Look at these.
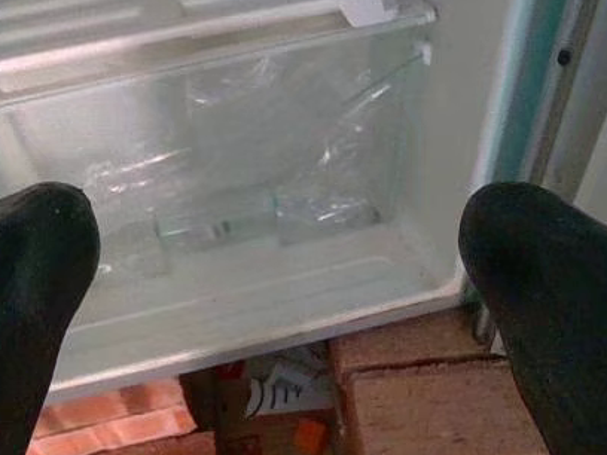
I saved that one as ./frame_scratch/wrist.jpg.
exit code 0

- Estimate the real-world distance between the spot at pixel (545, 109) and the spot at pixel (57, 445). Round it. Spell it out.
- fifty-three centimetres
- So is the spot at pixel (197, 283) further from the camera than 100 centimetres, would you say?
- no
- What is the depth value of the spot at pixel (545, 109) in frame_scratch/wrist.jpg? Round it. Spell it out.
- thirty-six centimetres
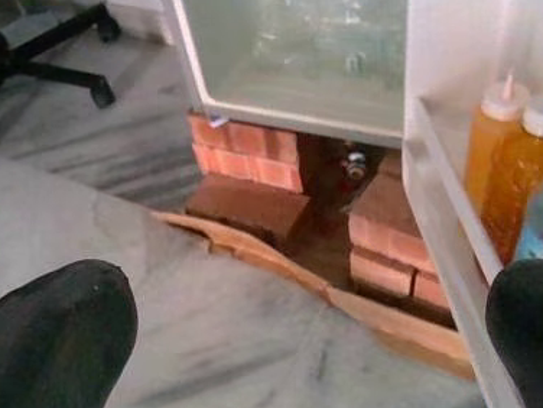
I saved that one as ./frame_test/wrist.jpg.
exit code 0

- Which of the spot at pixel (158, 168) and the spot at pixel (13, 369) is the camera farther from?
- the spot at pixel (158, 168)
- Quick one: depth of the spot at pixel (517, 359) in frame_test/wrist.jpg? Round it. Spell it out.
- nine centimetres
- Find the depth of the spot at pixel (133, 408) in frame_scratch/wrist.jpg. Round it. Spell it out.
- fifty-eight centimetres
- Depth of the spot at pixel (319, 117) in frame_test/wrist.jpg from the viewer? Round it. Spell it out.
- eighty-seven centimetres
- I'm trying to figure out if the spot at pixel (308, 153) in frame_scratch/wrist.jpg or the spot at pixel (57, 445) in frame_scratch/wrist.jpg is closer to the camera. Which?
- the spot at pixel (308, 153) in frame_scratch/wrist.jpg
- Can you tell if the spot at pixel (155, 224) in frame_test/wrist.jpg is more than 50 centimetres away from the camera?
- yes
